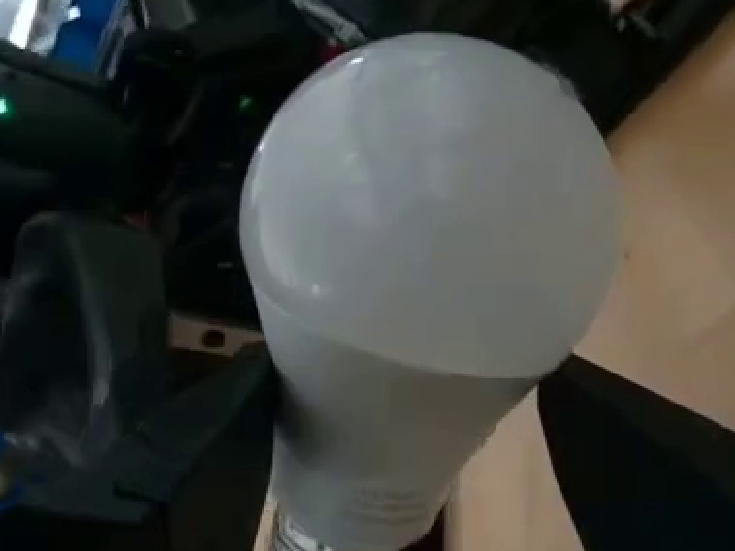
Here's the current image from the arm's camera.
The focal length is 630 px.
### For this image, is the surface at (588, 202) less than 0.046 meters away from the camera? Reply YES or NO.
NO.

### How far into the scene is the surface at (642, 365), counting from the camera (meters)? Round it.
That's 0.30 meters.

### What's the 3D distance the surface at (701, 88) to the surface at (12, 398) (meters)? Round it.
The distance is about 0.37 meters.

